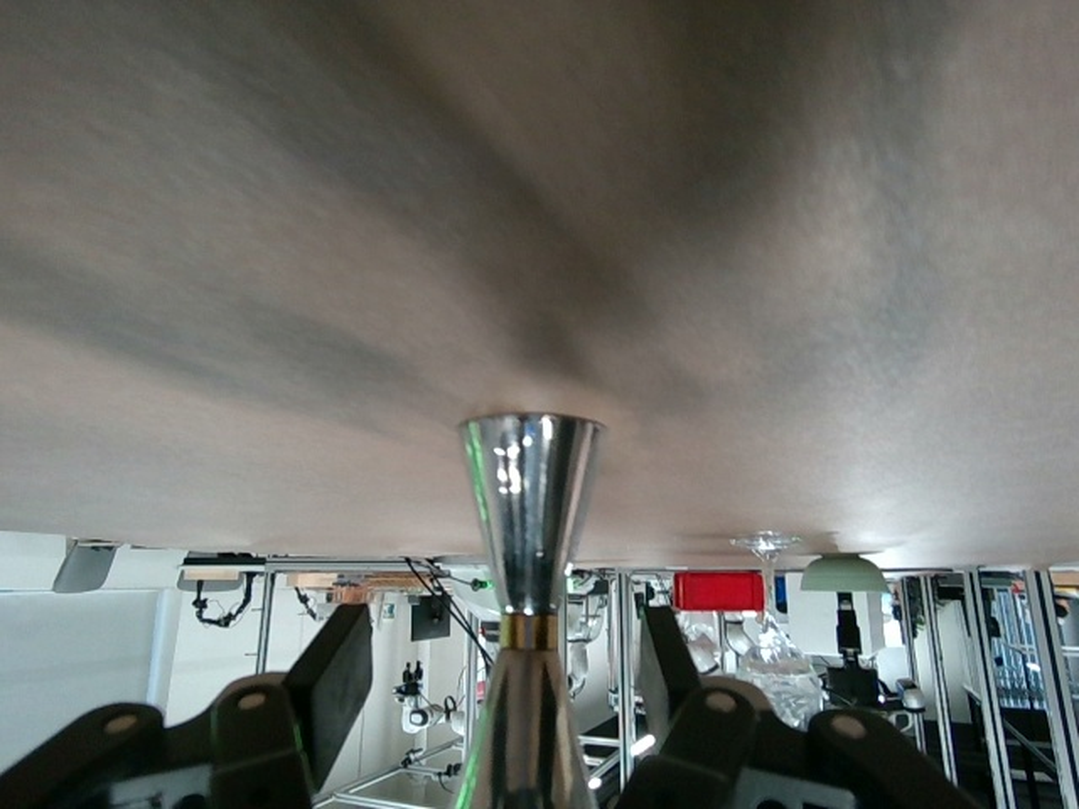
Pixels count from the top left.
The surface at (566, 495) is 1.9 cm above the tabletop.
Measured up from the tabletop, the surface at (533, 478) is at 1.5 cm.
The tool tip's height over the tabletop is 5.8 cm.
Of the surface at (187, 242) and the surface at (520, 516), the surface at (187, 242) is lower.
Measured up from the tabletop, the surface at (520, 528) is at 2.7 cm.
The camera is 3.9 cm above the tabletop.
